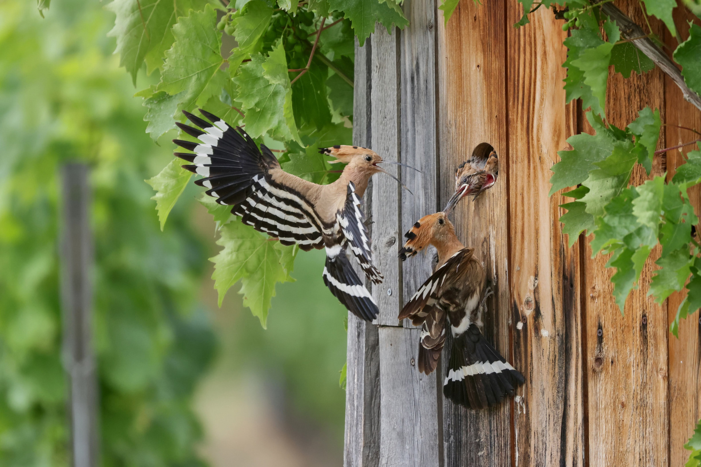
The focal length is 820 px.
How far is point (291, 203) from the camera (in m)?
0.779
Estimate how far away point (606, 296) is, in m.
0.730
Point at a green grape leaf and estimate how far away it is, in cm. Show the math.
Pixel: (194, 59)
Endpoints: (184, 108), (207, 5)
Size in pixels = √((207 - 184)² + (108 - 5)²) = 106 px
True size ≈ 11.4 cm
Depth = focal length · true size / size in pixels = 820 · 11.4 / 106 = 88.2 cm
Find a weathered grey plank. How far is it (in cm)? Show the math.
Pixel: (381, 180)
Endpoints: (378, 23), (387, 323)
Size in pixels = √((387 - 378)² + (323 - 23)²) = 300 px
True size ≈ 33.9 cm
Depth = focal length · true size / size in pixels = 820 · 33.9 / 300 = 92.7 cm
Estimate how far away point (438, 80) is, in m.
0.876
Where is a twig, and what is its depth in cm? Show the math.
Pixel: (310, 54)
Endpoints: (291, 85), (325, 18)
Size in pixels = √((325 - 291)² + (85 - 18)²) = 75 px
True size ≈ 8.5 cm
Depth = focal length · true size / size in pixels = 820 · 8.5 / 75 = 92.9 cm
